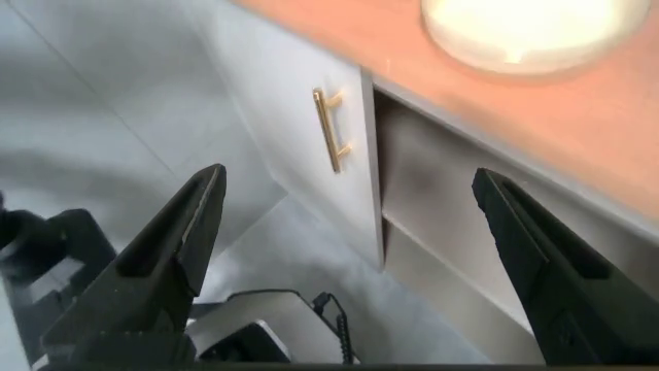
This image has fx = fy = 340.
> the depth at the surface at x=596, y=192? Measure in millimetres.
208
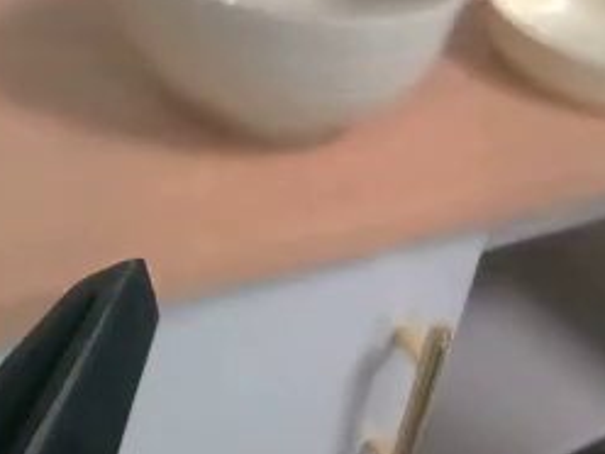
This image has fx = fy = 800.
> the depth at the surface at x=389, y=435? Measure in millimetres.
448
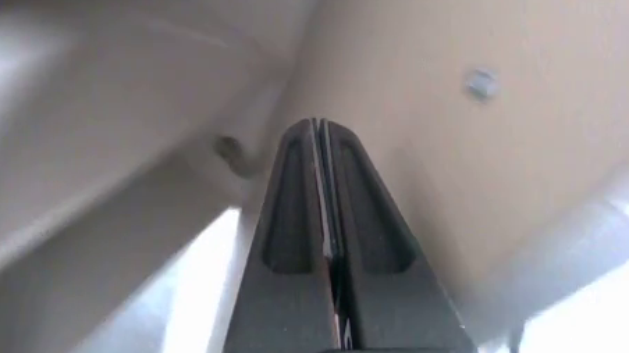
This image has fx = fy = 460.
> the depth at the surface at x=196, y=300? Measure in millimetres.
748
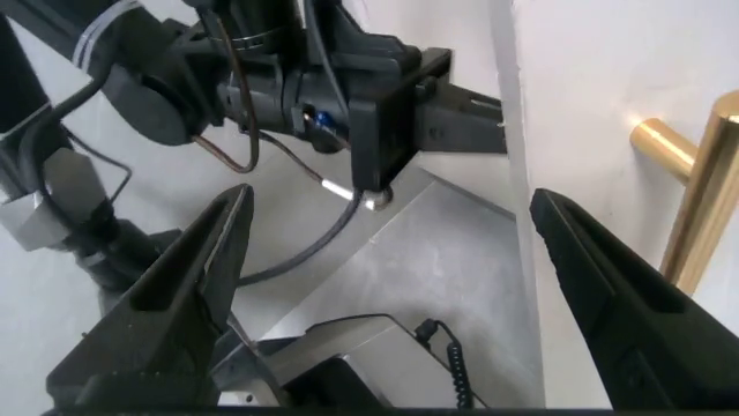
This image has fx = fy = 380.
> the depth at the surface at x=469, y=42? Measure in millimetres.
577
